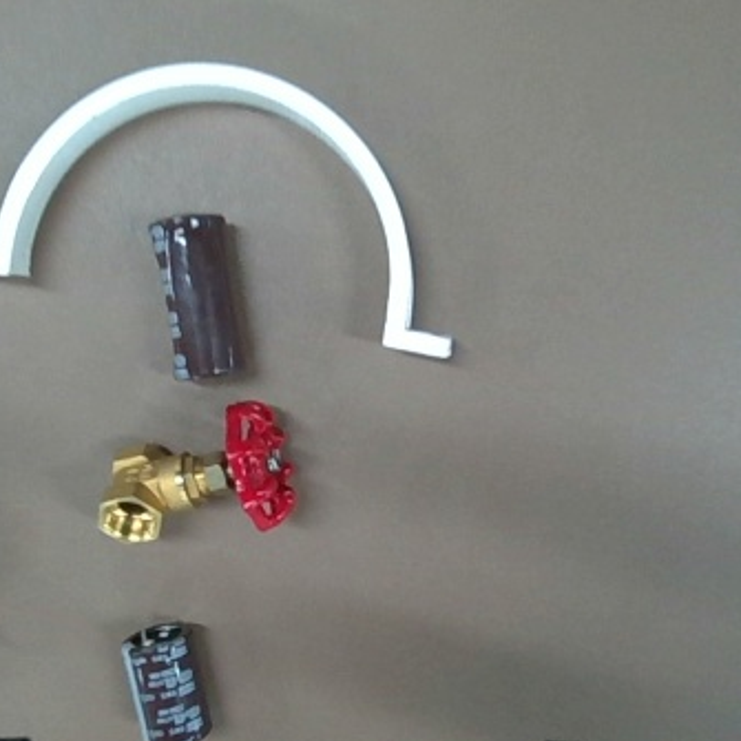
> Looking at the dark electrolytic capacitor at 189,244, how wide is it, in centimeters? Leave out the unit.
2.6
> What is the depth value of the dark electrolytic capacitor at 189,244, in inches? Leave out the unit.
12.8
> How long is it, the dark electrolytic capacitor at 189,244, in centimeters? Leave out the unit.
6.2
